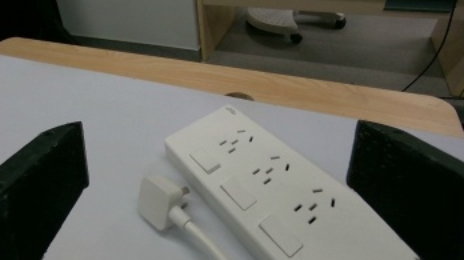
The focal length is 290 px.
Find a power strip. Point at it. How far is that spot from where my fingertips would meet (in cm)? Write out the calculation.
Where the fingertips would meet: pixel (214, 130), depth ≈ 11.2 cm
Power strip: pixel (270, 200), depth ≈ 22.3 cm
Forward = object depth − fingertip depth = 22.3 − 11.2 = 11.1 cm
Right of the fingertips ≈ 5.2 cm
Down from the fingertips ≈ 6.1 cm
Distance = √(forward² + right² + down²) = √(11.1² + 5.2² + 6.1²) = 13.7 cm
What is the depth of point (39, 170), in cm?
6.6
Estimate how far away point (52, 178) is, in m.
0.07
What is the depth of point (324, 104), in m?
0.37
